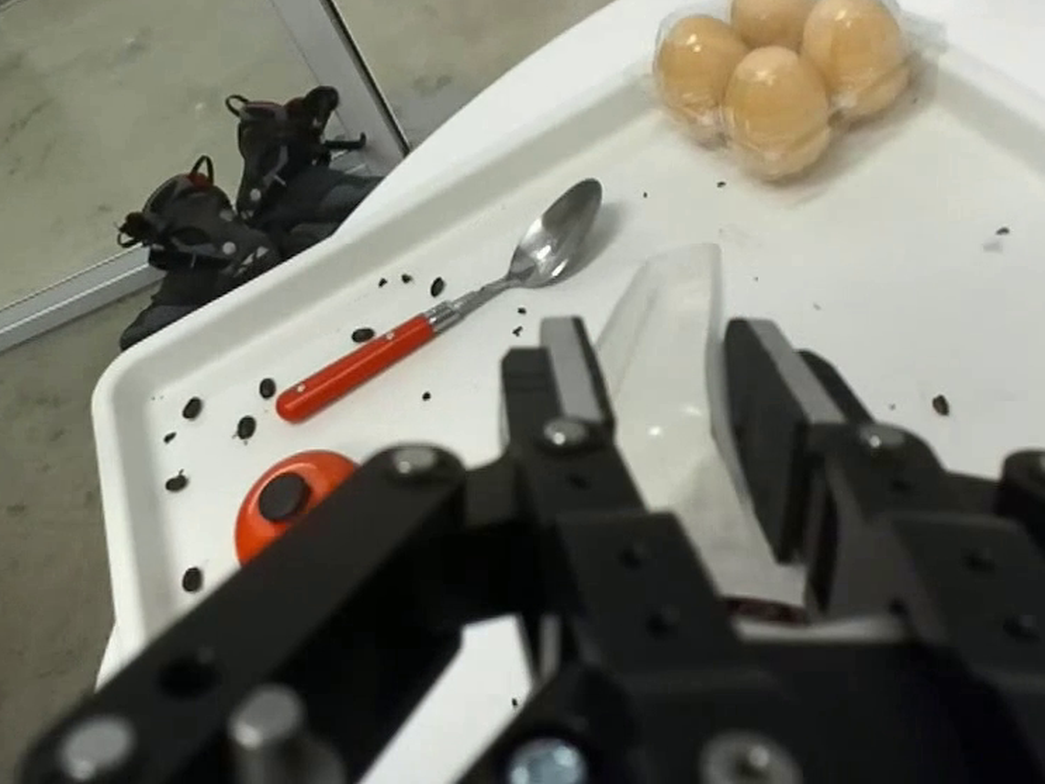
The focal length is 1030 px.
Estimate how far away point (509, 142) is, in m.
0.551
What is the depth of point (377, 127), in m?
2.360
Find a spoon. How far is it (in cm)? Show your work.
Position in the image: (556, 237)
Opposite edges: (303, 420), (599, 209)
Size in the image = √((599 − 303)² + (420 − 209)²) = 364 px
Actual size ≈ 17.6 cm
Distance from the camera = focal length × actual size ÷ size in the image = 1030 × 17.6 ÷ 364 = 49.8 cm
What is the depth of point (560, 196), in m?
0.510
